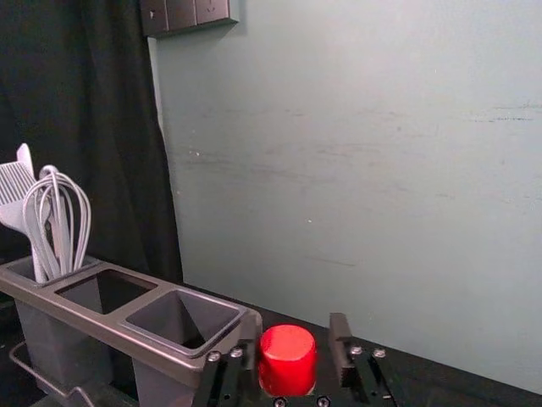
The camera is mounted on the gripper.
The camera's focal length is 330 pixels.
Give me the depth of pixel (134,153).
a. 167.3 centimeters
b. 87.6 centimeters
b
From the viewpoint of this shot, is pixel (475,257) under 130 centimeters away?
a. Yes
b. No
a
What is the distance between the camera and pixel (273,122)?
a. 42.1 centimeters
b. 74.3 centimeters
b
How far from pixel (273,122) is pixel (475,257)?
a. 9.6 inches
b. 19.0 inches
b
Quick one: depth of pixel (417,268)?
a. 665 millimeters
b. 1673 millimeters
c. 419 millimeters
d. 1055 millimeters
a
